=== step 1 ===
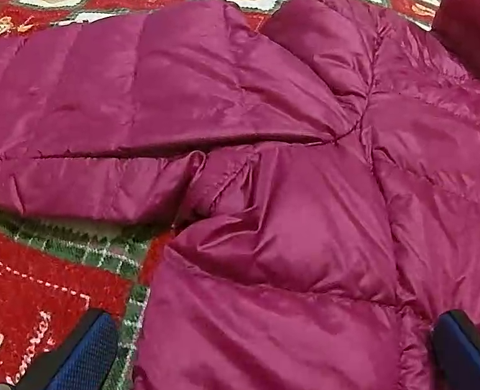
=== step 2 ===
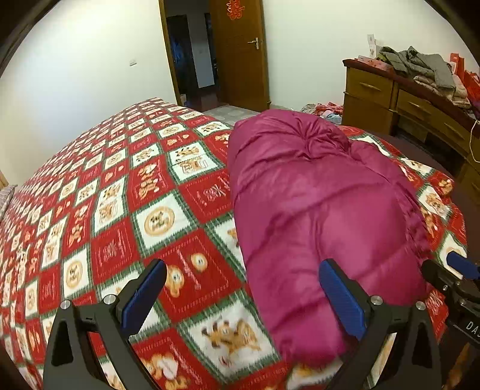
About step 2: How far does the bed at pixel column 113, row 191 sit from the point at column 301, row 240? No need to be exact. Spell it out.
thirty-eight centimetres

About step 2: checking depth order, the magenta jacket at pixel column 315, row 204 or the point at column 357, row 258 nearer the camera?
the point at column 357, row 258

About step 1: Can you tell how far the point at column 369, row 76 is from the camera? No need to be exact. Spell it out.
nineteen centimetres

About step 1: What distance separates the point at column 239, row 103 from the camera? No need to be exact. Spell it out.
sixteen centimetres

